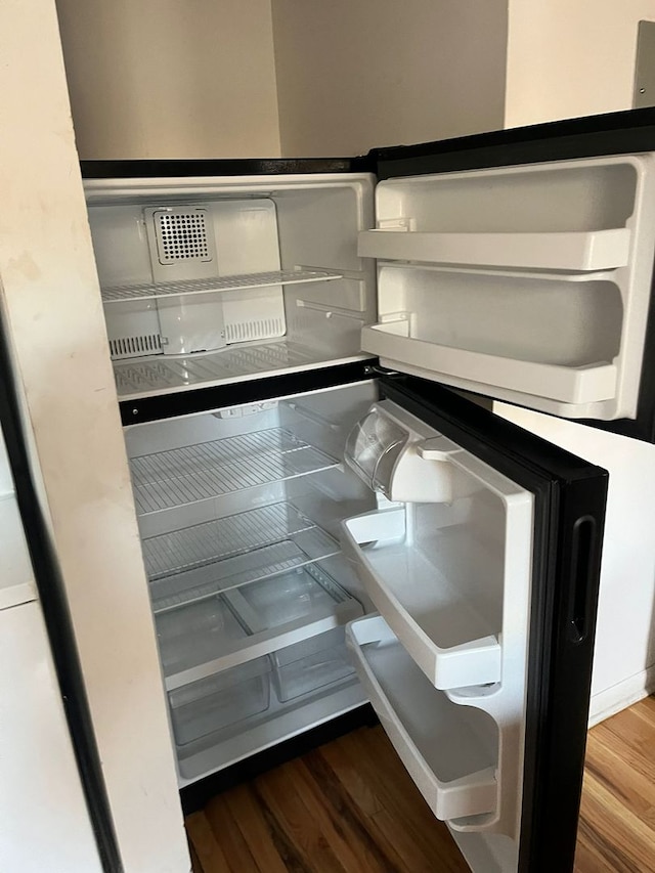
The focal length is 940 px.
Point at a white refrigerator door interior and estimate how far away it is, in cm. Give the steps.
Position in the image: (448, 625)
Edge pixels: (407, 412), (497, 867)
Apparent span = √((497 − 407)² + (867 − 412)²) = 464 px
Real span ≈ 94.2 cm
Depth = focal length × real span / apparent span = 940 × 94.2 / 464 = 190.8 cm
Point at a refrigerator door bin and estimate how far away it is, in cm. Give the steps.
Position in the image: (501, 248)
Edge pixels: (358, 246), (628, 252)
Apparent span = √((628 − 358)² + (252 − 246)²) = 270 px
Real span ≈ 46.4 cm
Depth = focal length × real span / apparent span = 940 × 46.4 / 270 = 161.5 cm
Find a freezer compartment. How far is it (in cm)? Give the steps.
Position in the image: (229, 276)
Edge pixels: (102, 291), (368, 264)
Apparent span = √((368 − 102)² + (291 − 264)²) = 267 px
Real span ≈ 66.0 cm
Depth = focal length × real span / apparent span = 940 × 66.0 / 267 = 232.4 cm
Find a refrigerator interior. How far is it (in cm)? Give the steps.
Position in the image: (252, 570)
Edge pixels: (239, 757), (258, 404)
Apparent span = √((258 − 239)² + (757 − 404)²) = 354 px
Real span ≈ 95.8 cm
Depth = focal length × real span / apparent span = 940 × 95.8 / 354 = 254.4 cm
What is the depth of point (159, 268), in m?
2.31
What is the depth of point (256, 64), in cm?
258.3
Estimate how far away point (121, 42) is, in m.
2.36
